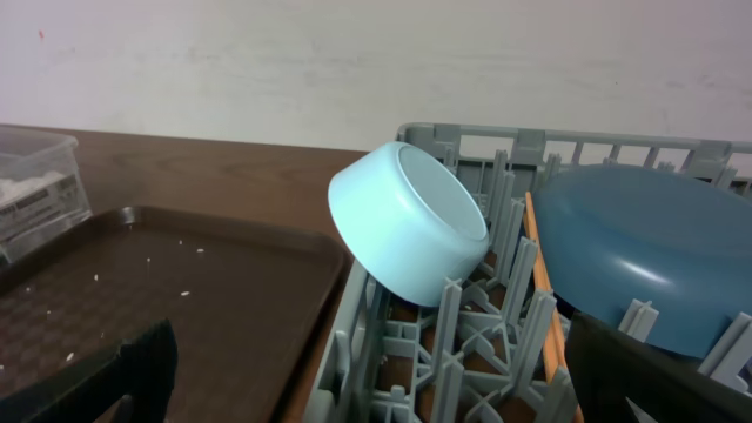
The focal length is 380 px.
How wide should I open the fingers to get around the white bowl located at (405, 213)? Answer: 103mm
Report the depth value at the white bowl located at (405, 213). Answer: 218mm
